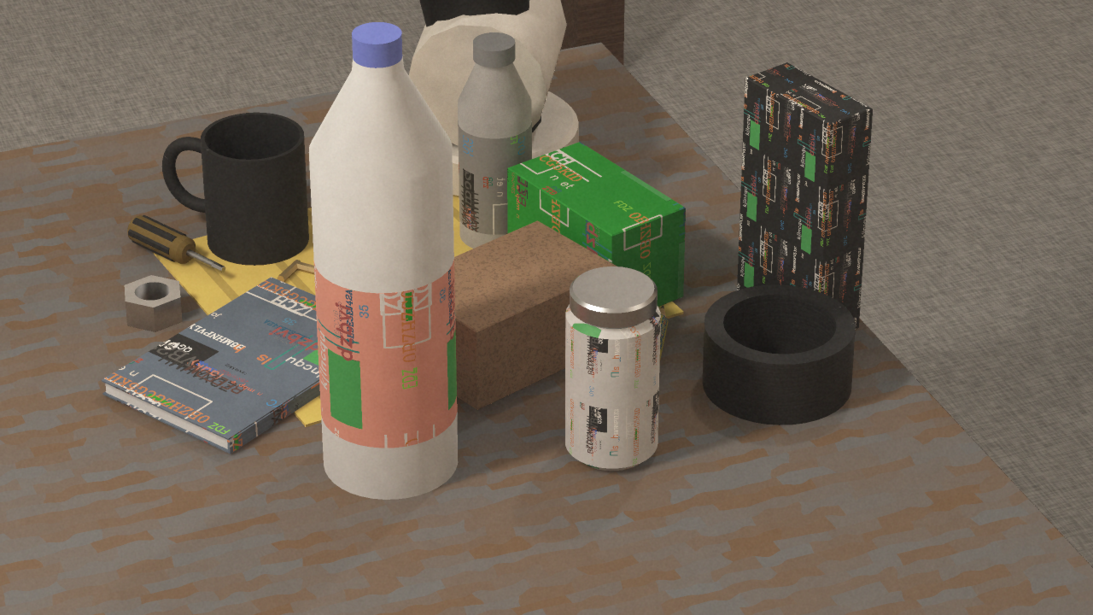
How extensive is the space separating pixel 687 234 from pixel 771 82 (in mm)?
204

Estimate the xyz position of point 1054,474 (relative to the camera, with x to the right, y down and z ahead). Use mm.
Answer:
(507, 167, 3008)

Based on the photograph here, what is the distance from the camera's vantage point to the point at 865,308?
3.278 m

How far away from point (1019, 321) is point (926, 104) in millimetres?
505

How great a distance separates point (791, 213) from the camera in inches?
81.27

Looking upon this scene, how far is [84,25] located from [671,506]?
2.116 metres

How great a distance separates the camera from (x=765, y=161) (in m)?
2.069

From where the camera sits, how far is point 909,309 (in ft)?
10.749

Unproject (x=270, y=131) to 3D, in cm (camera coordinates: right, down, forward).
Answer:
(-20.2, -12.9, 220.1)

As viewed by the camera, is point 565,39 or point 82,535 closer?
point 82,535

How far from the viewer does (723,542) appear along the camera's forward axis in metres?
1.893

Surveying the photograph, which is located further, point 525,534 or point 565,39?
point 565,39

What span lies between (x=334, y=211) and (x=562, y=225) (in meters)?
0.317

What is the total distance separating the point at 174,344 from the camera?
2066mm

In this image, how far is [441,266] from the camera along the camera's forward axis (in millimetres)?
1864

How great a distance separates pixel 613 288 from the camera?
6.282 feet
